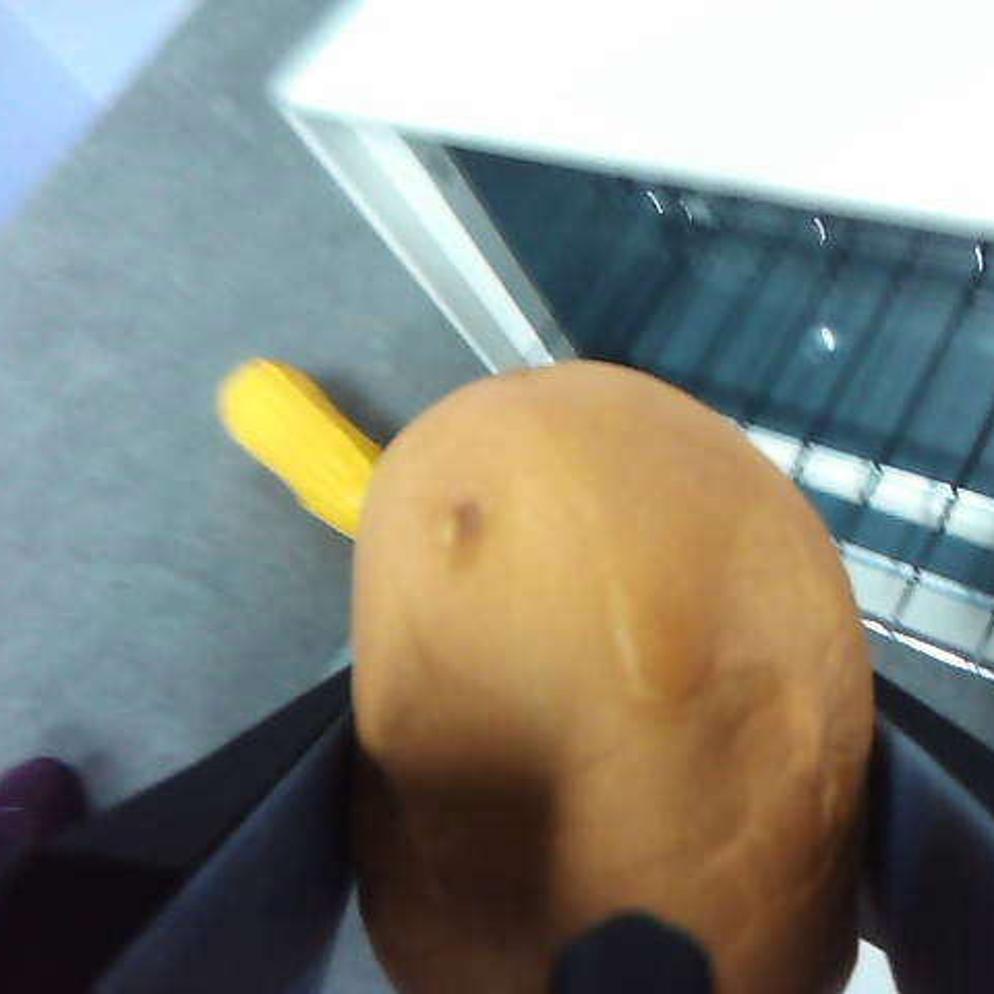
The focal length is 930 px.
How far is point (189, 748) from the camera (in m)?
0.41
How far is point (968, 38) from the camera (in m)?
0.18
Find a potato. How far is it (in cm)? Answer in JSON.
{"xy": [611, 682], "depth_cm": 8.1}
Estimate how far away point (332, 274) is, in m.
0.53
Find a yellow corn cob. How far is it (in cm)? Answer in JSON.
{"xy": [276, 413], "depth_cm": 43.4}
